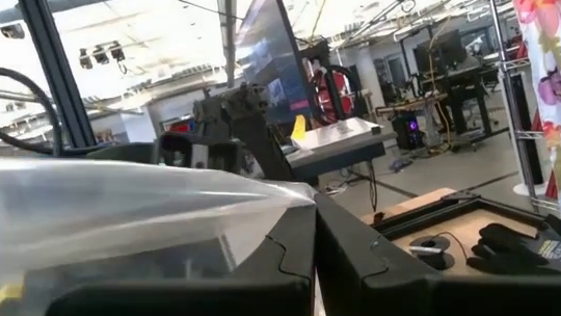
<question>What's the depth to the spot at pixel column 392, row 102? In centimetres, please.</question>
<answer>485.4</answer>
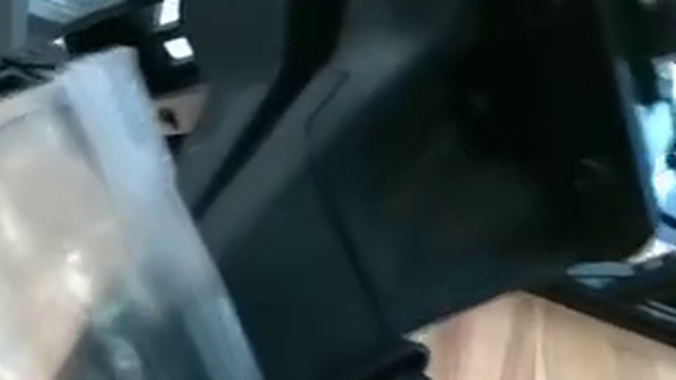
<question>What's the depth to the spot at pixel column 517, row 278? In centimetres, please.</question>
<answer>10.7</answer>
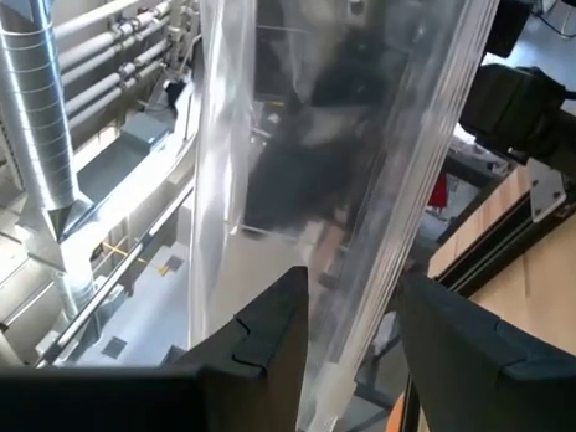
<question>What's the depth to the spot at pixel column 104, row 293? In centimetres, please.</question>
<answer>374.5</answer>
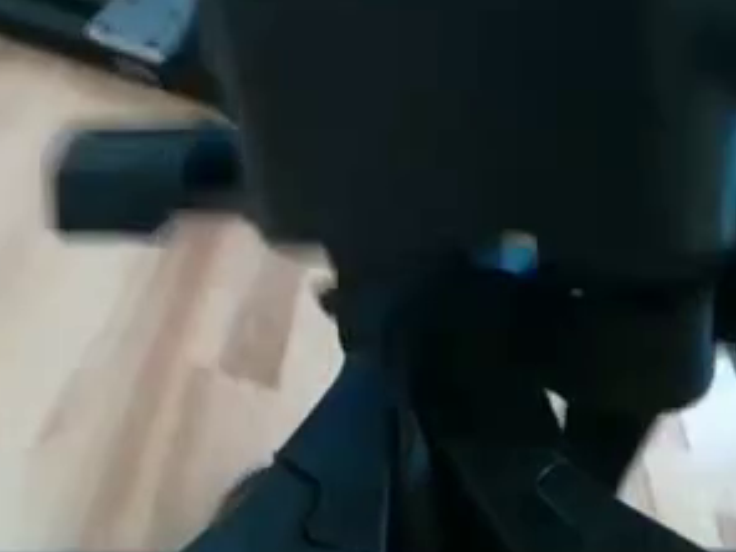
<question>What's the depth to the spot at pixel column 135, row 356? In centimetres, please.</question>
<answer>35.3</answer>
